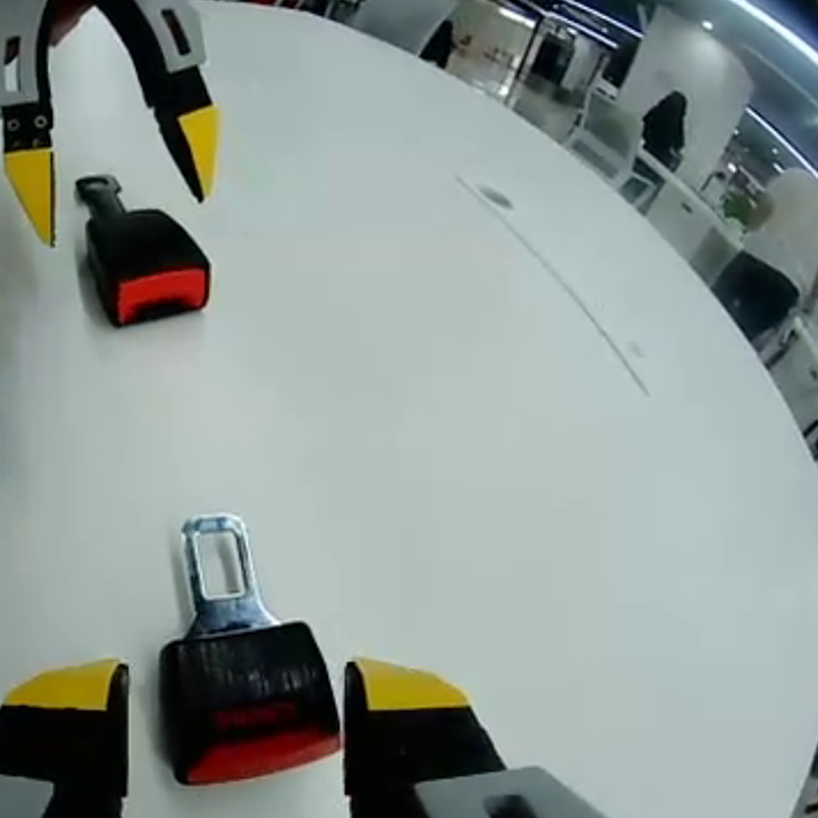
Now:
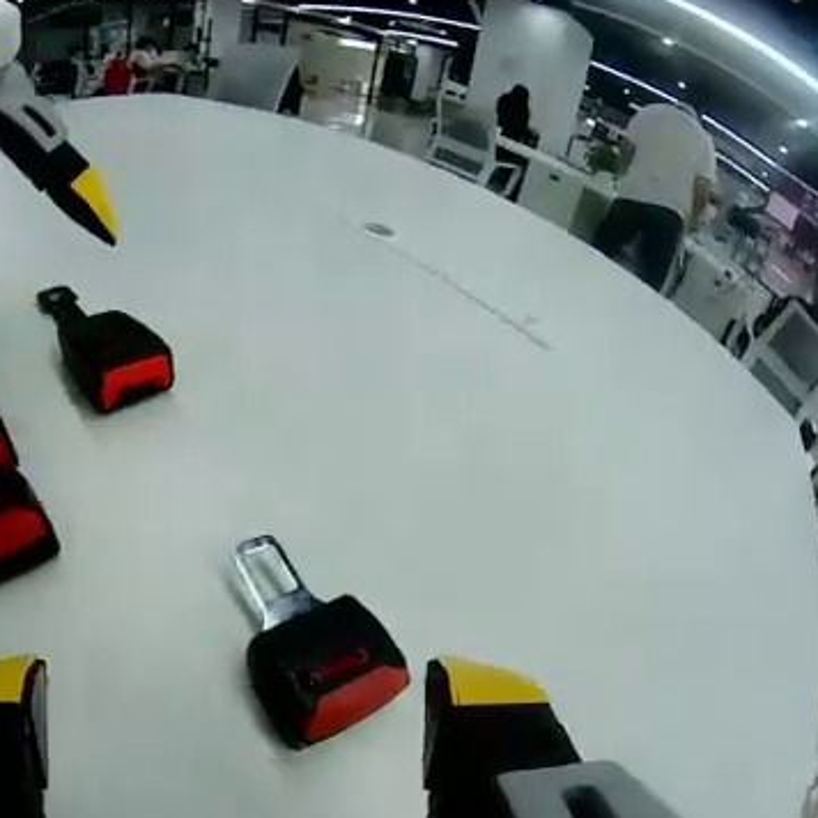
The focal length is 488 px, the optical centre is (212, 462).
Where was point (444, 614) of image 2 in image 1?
hidden
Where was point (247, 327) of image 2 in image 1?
[312, 264]
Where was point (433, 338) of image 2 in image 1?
[525, 336]
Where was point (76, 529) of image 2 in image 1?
[35, 456]
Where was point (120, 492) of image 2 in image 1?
[92, 428]
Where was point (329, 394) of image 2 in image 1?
[384, 367]
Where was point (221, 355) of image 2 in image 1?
[271, 289]
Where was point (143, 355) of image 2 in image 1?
[175, 266]
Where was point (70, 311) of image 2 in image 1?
[105, 204]
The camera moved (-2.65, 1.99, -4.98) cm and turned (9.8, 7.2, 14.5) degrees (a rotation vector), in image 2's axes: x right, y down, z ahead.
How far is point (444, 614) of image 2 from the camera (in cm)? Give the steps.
Same point in image 1: hidden, so can't triangulate
Estimated depth ≈ 20.4 cm
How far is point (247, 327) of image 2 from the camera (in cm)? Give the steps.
Same point in image 1: (312, 264)
Lens distortion: too large to triangulate
Estimated depth ≈ 35.1 cm
